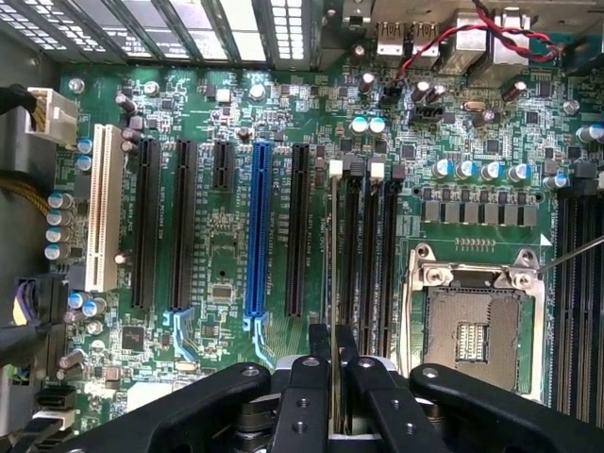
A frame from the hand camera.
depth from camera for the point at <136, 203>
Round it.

The camera is 20cm from the point at <136, 203>.

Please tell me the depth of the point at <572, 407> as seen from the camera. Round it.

That's 20cm.

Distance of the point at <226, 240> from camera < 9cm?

no

